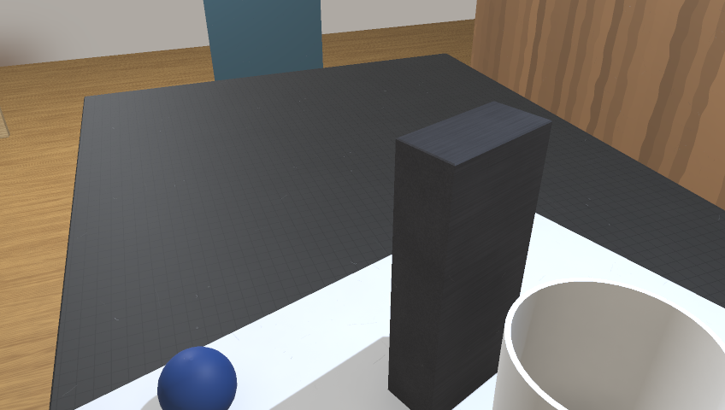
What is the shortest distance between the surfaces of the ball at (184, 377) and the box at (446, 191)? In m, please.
approx. 0.115 m
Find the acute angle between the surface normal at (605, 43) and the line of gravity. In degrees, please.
approx. 90°
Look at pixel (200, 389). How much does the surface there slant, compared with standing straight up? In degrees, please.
approx. 41°
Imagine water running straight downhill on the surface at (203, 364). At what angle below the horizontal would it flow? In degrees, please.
approx. 21°
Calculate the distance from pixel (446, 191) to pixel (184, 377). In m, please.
approx. 0.227 m
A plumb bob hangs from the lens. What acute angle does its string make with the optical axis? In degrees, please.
approx. 59°
